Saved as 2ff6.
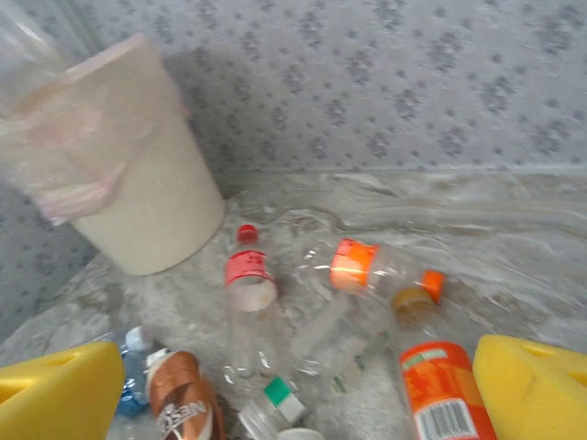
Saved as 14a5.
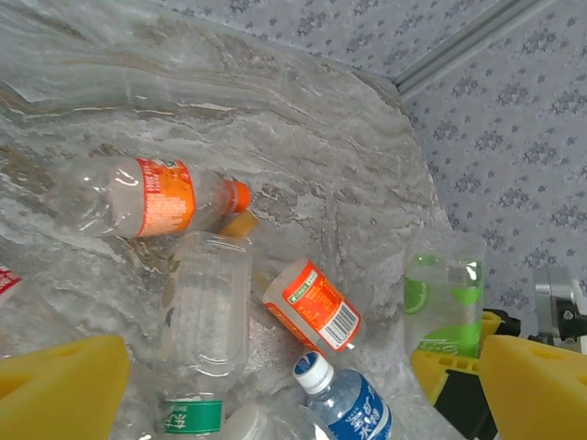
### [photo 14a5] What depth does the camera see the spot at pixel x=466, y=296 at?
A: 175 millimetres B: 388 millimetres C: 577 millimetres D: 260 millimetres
D: 260 millimetres

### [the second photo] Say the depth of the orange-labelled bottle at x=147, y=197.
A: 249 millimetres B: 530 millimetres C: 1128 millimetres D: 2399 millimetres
A: 249 millimetres

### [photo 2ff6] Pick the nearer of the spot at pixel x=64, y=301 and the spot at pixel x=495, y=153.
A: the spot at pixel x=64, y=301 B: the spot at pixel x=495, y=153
B: the spot at pixel x=495, y=153

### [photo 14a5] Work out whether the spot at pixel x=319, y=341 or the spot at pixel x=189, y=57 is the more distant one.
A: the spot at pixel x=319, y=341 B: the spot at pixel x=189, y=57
B: the spot at pixel x=189, y=57

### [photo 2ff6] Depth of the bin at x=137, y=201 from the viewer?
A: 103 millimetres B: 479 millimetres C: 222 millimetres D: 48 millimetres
B: 479 millimetres

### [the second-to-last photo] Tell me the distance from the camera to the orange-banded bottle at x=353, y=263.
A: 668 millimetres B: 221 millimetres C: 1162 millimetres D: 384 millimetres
D: 384 millimetres

